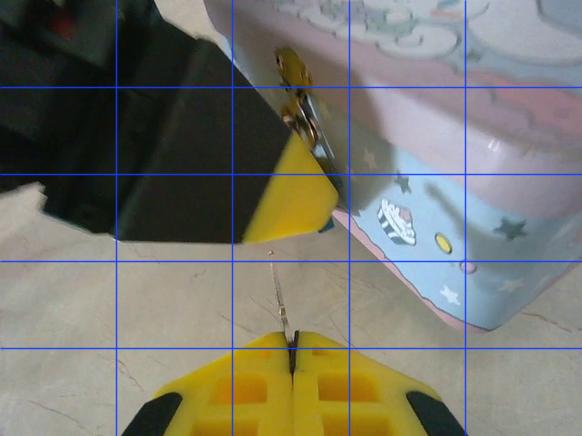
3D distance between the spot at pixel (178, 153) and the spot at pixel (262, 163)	23 millimetres
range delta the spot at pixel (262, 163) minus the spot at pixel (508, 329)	-48 millimetres
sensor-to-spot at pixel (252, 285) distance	210 millimetres
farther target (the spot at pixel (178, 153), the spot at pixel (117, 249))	the spot at pixel (117, 249)
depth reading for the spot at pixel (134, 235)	94 millimetres
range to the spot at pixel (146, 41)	85 millimetres
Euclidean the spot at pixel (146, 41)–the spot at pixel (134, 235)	48 millimetres
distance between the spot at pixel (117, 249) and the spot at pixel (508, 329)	259 millimetres
